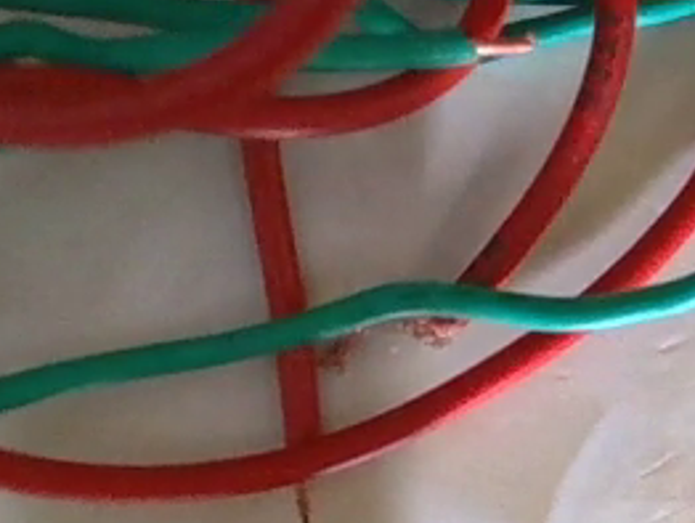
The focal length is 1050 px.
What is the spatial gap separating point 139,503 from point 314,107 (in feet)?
0.123

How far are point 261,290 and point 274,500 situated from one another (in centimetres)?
1.9

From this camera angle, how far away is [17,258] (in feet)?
0.297

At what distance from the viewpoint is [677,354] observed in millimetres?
93

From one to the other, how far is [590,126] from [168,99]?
1.61 inches

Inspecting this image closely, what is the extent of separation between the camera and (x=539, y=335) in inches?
3.58

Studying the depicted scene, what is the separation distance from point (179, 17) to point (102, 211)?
1.8 cm

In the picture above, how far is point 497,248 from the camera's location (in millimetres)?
90

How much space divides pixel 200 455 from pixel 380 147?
0.031m

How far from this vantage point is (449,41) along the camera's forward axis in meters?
0.086

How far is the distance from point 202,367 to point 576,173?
0.036 metres

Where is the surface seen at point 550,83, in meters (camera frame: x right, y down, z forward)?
(0.018, -0.016, 0.093)

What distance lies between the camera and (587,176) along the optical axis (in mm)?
93

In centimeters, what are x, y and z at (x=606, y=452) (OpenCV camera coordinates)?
(2.3, 1.7, 9.3)

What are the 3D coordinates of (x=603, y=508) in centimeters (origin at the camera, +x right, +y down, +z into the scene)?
(2.3, 2.2, 9.3)

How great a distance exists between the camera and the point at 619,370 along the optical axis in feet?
0.306

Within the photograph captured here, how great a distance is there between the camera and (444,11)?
0.298 feet

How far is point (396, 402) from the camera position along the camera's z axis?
9.2 cm
